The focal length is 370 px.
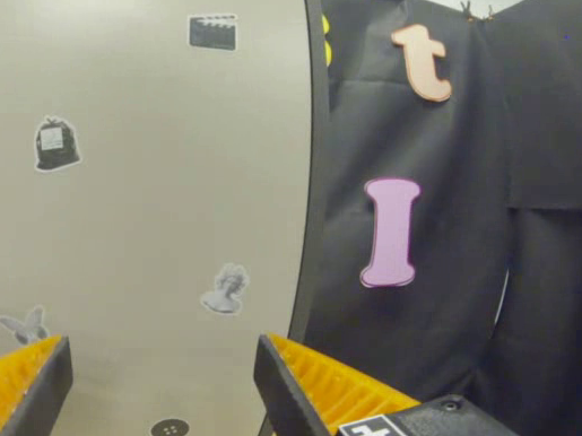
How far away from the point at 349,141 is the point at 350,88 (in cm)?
15.9

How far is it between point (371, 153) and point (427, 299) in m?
0.426

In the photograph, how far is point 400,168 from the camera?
0.855 meters

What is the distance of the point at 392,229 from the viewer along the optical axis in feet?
2.745

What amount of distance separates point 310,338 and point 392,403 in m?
0.739

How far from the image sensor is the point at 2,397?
0.073 meters

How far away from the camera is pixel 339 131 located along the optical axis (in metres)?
0.840

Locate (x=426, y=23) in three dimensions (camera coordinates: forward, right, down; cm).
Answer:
(90.3, 47.6, -63.0)

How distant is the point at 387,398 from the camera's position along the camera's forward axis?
0.103 meters

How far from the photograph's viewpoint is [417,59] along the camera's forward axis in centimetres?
88.7

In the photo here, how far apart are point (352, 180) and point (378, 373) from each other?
54.2 cm

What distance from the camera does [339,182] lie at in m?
0.829

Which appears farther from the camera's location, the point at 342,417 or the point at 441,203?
the point at 441,203

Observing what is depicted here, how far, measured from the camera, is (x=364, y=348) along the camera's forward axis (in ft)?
2.707

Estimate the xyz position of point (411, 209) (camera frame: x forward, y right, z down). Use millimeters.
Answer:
(851, 300, -20)

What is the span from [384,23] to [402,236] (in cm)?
66.3

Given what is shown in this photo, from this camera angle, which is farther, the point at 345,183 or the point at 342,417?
the point at 345,183

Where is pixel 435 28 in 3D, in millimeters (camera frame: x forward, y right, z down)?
(905, 503, -611)

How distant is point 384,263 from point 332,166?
0.917 feet

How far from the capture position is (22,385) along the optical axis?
0.274 feet
